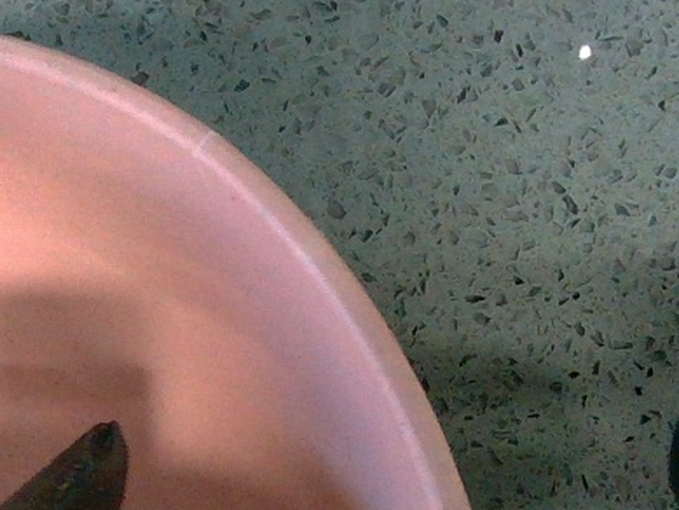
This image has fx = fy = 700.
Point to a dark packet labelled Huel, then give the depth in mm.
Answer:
The camera can't see the dark packet labelled Huel from here.
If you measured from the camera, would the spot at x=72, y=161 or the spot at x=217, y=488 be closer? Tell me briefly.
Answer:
The spot at x=72, y=161, it seems.
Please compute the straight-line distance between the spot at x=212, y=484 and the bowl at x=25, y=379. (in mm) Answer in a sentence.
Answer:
They're about 35 mm apart.
